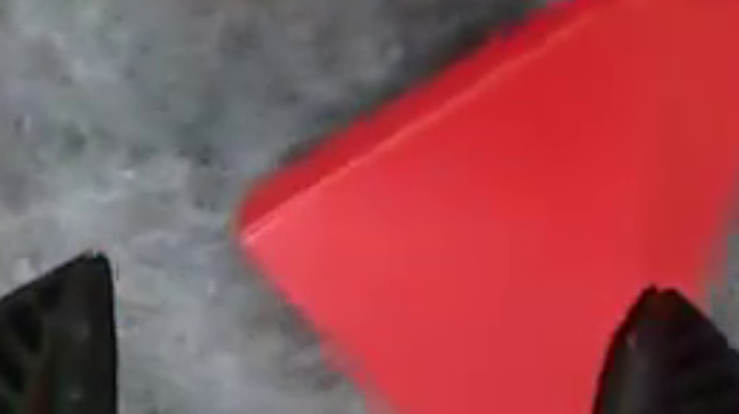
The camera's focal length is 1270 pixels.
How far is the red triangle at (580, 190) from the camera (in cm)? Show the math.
Actual size ≈ 3.9 cm
Edge pixels: (371, 115), (723, 241)
Size in pixels = √((723 - 371)² + (241 - 115)²) = 374 px
Depth = focal length · actual size / size in pixels = 1270 · 3.9 / 374 = 13.2 cm
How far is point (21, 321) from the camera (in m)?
0.114
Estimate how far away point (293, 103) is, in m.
0.137
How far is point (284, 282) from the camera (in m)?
0.137
